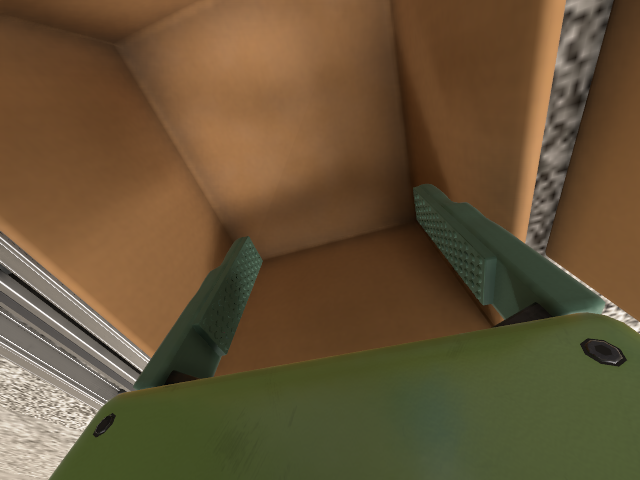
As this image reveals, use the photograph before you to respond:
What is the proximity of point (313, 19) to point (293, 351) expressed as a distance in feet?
0.94

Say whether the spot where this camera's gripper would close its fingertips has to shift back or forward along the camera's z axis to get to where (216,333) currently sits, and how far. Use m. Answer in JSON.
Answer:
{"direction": "back", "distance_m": 0.048}

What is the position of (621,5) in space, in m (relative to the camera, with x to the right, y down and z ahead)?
(0.250, -0.194, 0.190)

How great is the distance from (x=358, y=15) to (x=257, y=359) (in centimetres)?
30.9

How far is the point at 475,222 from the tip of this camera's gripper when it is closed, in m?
0.08

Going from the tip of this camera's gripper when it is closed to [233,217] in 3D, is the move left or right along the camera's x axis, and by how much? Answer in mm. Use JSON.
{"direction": "left", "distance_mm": 121}

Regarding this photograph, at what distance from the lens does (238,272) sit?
127mm

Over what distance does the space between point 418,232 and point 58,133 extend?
0.32 metres

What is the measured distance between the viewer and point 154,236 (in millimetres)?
200

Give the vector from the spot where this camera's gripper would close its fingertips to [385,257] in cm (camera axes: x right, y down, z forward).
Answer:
(6.6, 2.7, 10.9)

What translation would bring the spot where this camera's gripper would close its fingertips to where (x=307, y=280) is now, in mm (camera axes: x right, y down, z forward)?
(-21, 54, 118)

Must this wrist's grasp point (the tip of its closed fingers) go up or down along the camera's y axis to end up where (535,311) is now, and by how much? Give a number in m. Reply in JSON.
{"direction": "down", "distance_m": 0.025}

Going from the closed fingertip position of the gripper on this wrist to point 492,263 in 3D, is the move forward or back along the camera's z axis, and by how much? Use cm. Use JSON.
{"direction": "back", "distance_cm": 7.3}

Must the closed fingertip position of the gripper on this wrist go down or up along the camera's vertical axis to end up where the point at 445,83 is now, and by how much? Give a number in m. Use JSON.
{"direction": "up", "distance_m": 0.088}

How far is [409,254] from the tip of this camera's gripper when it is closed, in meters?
0.14

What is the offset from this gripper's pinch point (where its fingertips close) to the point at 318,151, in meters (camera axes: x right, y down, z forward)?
(-0.008, -0.092, 0.112)

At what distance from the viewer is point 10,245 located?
29.8 cm

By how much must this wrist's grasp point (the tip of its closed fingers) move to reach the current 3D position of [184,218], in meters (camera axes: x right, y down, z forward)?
(-0.149, -0.015, 0.095)

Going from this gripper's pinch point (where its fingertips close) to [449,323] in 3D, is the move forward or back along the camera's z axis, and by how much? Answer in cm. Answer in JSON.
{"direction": "forward", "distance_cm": 2.4}

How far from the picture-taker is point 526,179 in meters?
0.10
